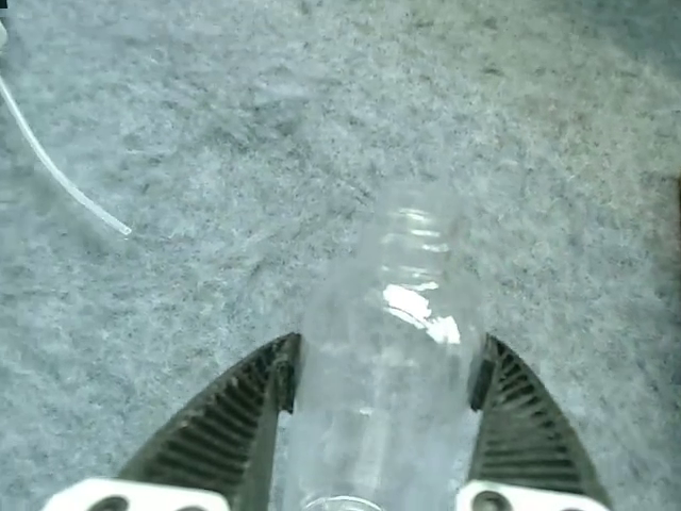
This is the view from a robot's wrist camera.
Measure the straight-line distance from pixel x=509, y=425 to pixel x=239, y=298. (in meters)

0.122

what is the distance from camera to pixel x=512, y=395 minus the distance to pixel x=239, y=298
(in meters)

-0.085

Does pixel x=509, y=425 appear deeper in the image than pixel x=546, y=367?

no

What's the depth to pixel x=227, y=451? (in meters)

0.086

